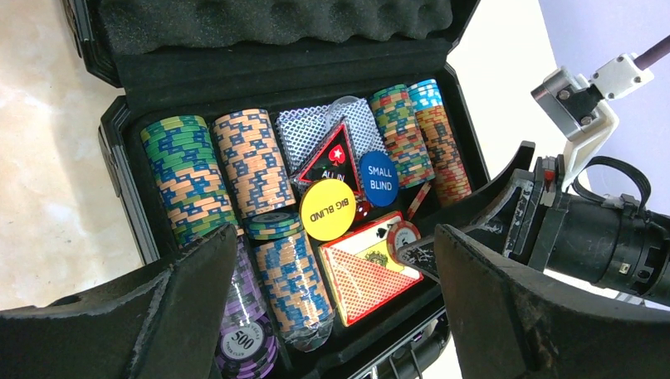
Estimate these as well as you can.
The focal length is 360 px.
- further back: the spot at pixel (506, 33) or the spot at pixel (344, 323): The spot at pixel (506, 33).
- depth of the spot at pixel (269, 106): 0.252 metres.
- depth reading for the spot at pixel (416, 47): 0.321 metres.
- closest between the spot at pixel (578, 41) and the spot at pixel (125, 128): The spot at pixel (125, 128).
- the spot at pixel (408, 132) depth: 0.321 metres.
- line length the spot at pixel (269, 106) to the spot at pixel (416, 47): 0.154 metres.
